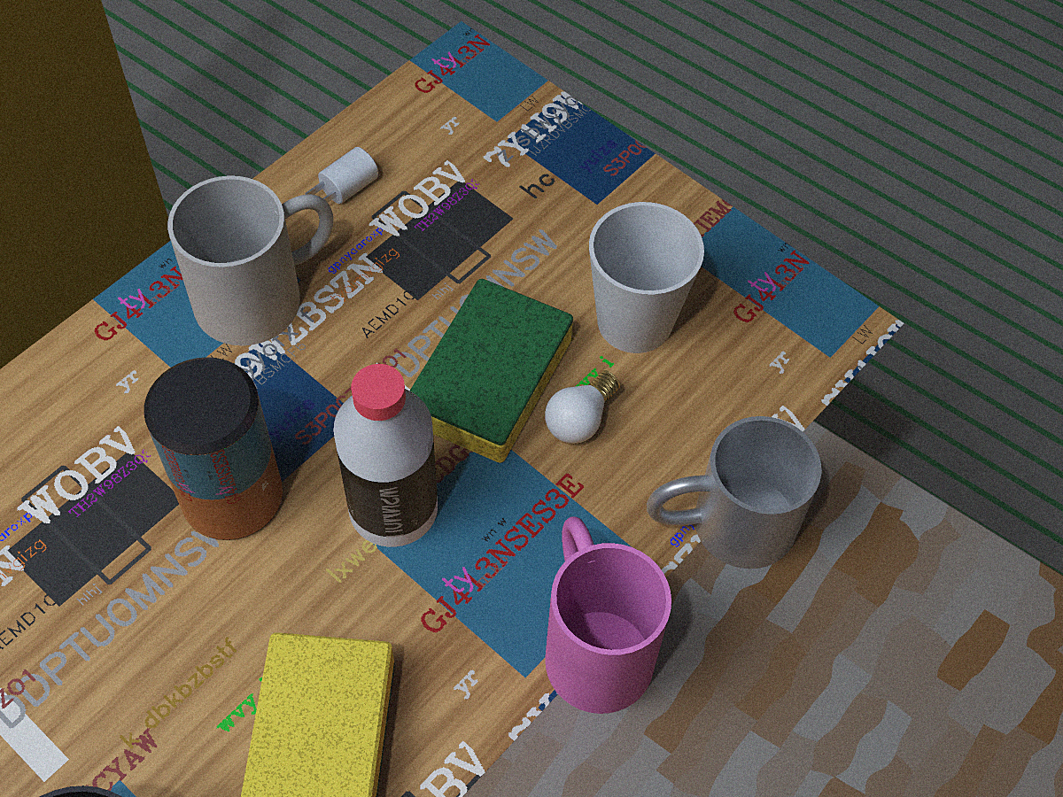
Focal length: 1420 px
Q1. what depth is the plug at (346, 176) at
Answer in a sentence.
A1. The camera's distance to the plug at (346, 176) comes out to 1.038 m.

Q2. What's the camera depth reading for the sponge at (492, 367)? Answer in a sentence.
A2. The camera's distance to the sponge at (492, 367) comes out to 0.948 m.

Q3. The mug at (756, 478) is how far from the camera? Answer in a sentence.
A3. The distance between the lens and the mug at (756, 478) is 0.940 m.

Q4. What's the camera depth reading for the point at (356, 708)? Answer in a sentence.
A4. Relative to the camera, the point at (356, 708) sits at a depth of 0.822 m.

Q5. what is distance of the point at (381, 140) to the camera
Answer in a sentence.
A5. The point at (381, 140) appears at a camera distance of 1.088 m.

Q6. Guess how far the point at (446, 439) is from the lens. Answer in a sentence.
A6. The camera sees the point at (446, 439) at a depth of 0.951 m.

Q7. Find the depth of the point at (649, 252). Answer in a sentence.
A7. The depth of the point at (649, 252) is 0.984 m.

